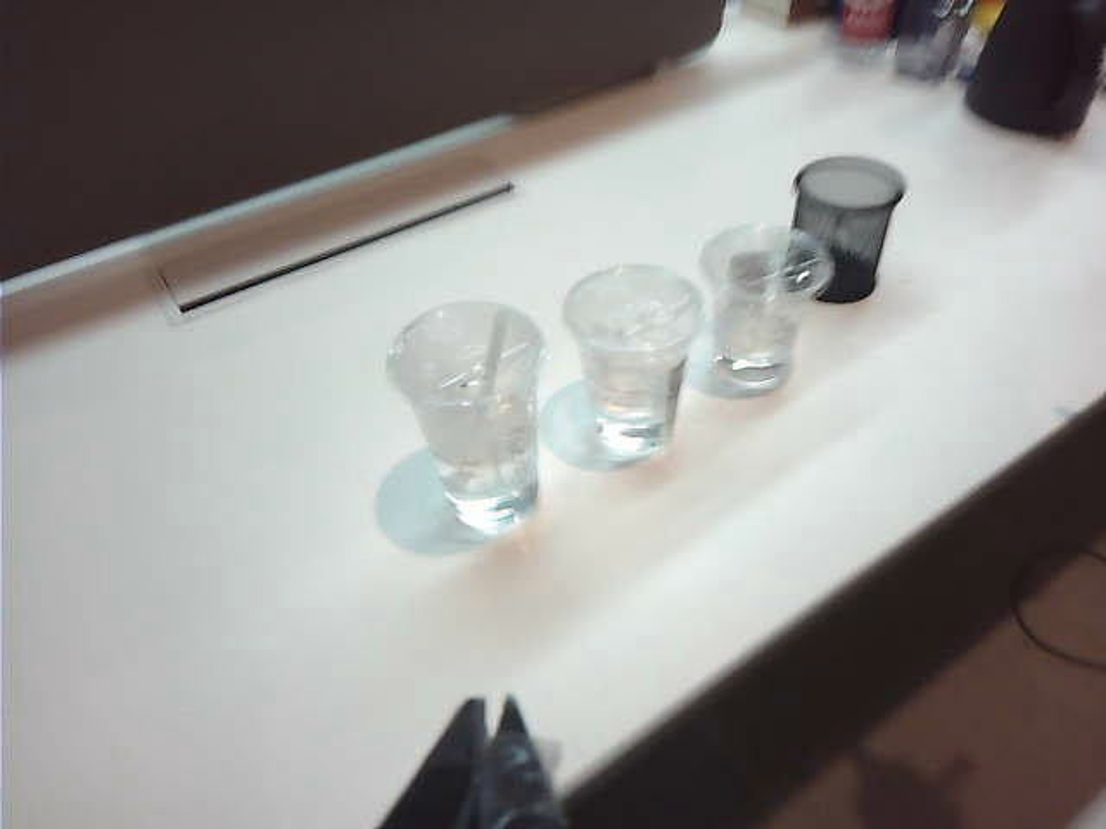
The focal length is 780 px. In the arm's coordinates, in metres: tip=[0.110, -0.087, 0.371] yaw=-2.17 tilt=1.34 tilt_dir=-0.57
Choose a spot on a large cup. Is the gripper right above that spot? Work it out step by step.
Large cup: pixel (467, 361)
Where the gripper would land: below the image
Gap right in the image ≈ -0.074 m
Gap up in the image ≈ 0.328 m
Image right, in the arm's axes = (cos(yaw), sin(yaw)) = (cos(-2.17), sin(-2.17)) = (-0.564, -0.826)
Image up, in the arm's axes = (-sin(yaw), cos(yaw)) = (0.826, -0.564)
Move = gap right × image right + gap up × image up = -0.074 × (-0.564, -0.826) + 0.328 × (0.826, -0.564) = (0.313, -0.124) m
Goal = tip + move = (0.110, -0.087) + (0.313, -0.124) = (0.423, -0.211) m
Distance to move = √(0.313² + (-0.124)²) = 0.337 m
Lined up (within 0.02 m)? 0.337 ≥ 0.02, so no
